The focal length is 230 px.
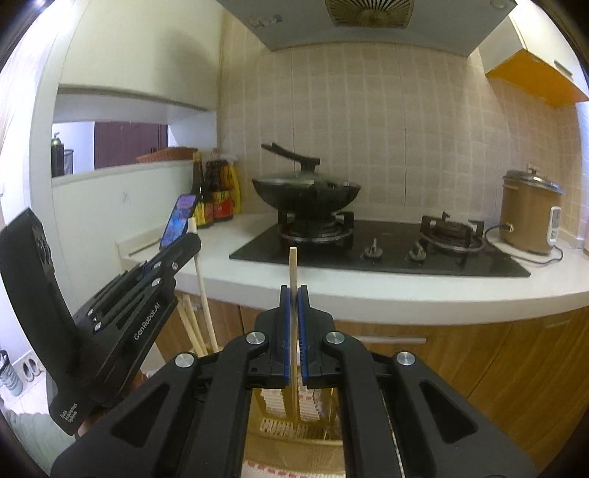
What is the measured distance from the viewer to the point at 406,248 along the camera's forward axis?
19.97 inches

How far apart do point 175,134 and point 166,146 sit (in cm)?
12.0

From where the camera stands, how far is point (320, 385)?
69 mm

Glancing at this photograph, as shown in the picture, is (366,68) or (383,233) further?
(366,68)

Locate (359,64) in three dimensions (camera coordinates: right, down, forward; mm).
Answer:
(263, -696, 677)

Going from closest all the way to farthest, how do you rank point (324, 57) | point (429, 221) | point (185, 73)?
1. point (429, 221)
2. point (185, 73)
3. point (324, 57)

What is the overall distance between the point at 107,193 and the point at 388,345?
2.482 feet

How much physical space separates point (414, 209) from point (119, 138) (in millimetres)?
1821

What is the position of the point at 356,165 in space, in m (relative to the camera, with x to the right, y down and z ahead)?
(0.241, -0.285, 0.821)

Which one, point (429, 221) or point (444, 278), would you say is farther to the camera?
point (429, 221)

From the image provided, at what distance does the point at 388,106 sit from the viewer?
0.71 metres

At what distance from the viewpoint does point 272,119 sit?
85.1 cm

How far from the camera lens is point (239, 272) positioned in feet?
1.41

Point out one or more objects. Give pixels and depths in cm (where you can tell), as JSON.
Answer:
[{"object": "slatted wooden holder", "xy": [295, 450]}, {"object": "white counter", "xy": [368, 291], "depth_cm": 34.9}, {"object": "rice cooker", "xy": [530, 217]}, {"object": "lidded wok", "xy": [306, 191], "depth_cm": 48.9}, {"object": "thin wooden chopstick", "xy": [293, 265]}, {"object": "black gas hob", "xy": [387, 254], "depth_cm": 47.5}]

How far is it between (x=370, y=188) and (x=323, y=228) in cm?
35.3

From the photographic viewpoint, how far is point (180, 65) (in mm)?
595

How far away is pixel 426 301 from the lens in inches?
11.98

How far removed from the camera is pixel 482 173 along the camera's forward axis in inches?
25.93
